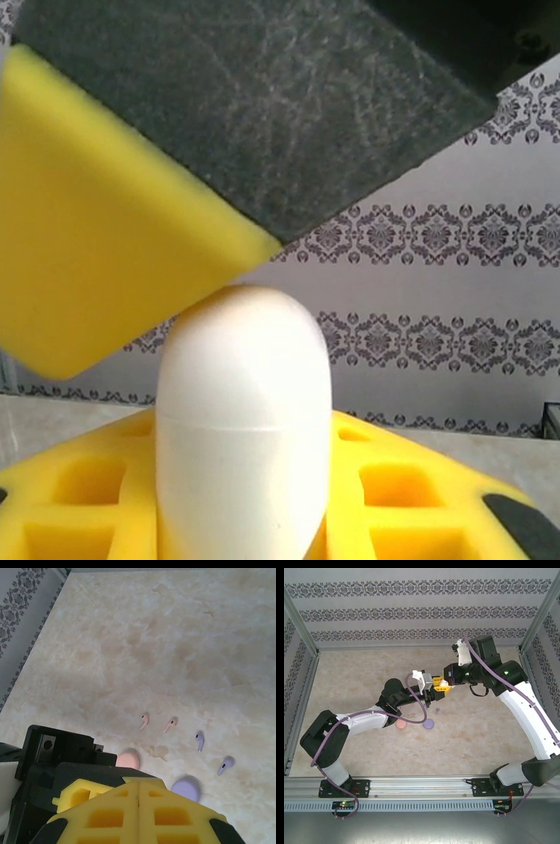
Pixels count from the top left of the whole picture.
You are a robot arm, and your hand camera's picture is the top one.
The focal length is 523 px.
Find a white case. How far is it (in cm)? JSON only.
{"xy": [242, 429], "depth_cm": 5.5}
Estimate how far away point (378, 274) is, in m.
0.60
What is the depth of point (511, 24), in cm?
6.8
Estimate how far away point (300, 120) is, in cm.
5.5
